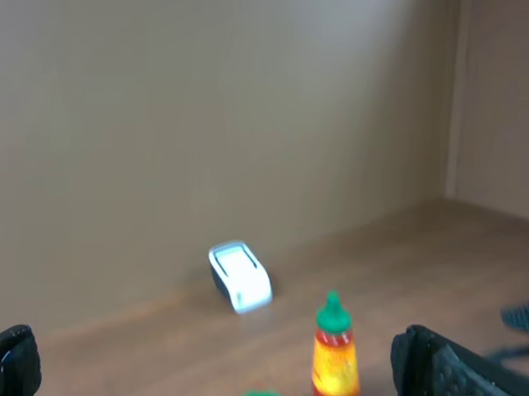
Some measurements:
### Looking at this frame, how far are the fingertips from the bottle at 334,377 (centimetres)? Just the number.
43.8

